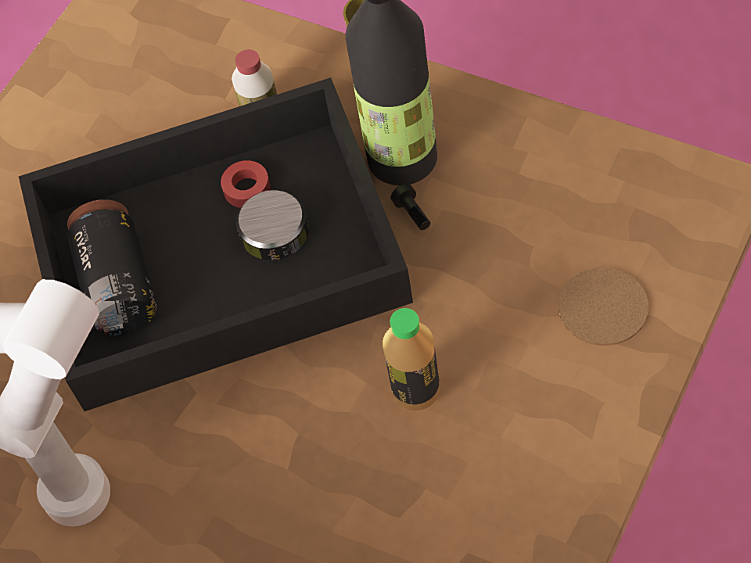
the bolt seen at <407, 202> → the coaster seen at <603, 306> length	0.3 metres.
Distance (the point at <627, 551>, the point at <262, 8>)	1.1 metres.
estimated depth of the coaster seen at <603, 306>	1.7 metres.
